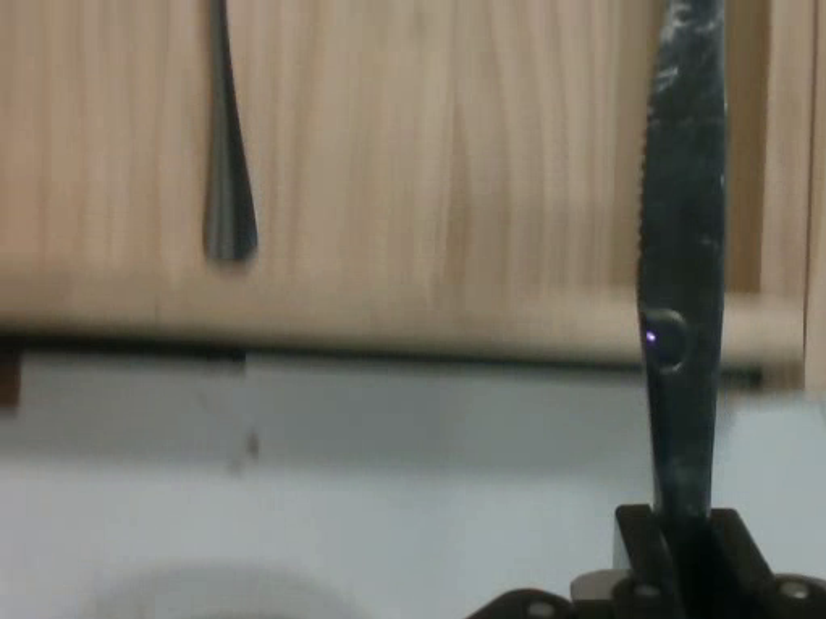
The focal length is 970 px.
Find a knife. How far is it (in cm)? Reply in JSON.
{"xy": [684, 293], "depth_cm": 16.5}
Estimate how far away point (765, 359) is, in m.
0.327
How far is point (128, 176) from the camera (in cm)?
40.3
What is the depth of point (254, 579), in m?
0.397
